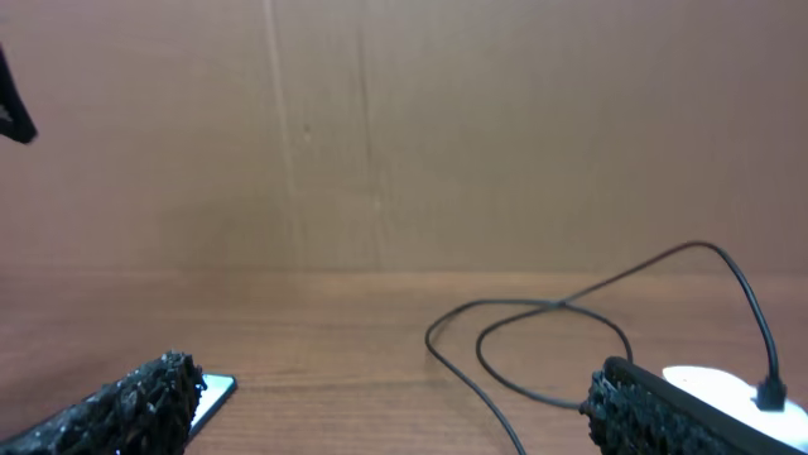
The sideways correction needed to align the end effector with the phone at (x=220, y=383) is 18.6 cm to the left.
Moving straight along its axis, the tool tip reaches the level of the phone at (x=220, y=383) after 23.8 cm.
